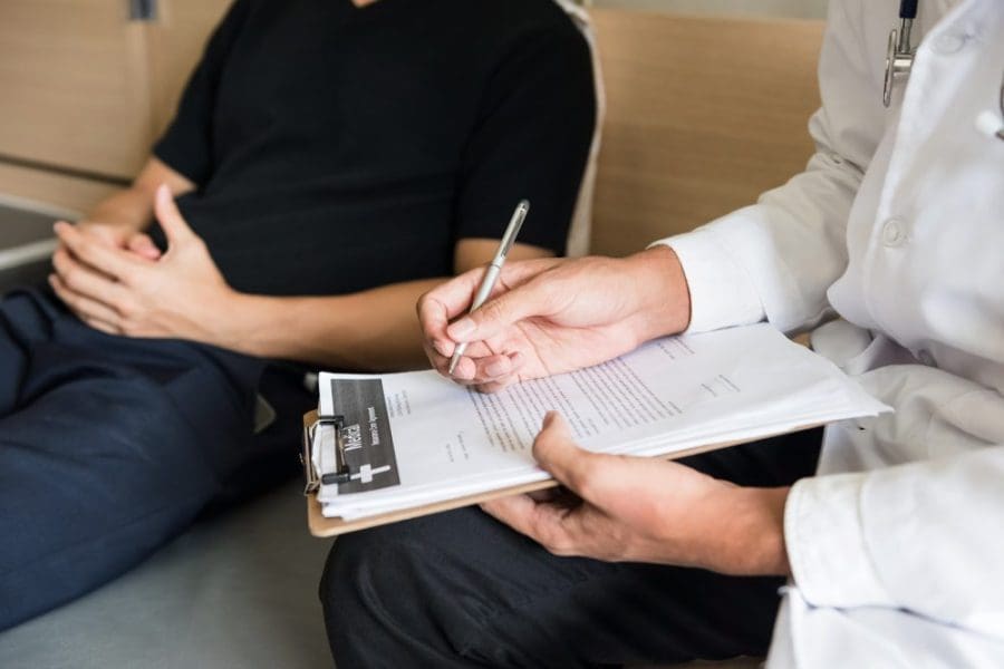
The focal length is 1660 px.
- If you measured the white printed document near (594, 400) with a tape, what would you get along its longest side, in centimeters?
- 29.1 cm
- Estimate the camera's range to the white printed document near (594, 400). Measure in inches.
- 36.5 in
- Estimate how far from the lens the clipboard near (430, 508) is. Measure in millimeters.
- 821 mm
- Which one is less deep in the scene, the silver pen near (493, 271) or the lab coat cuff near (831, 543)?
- the lab coat cuff
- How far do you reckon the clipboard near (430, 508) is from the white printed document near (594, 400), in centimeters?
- 14.5 cm
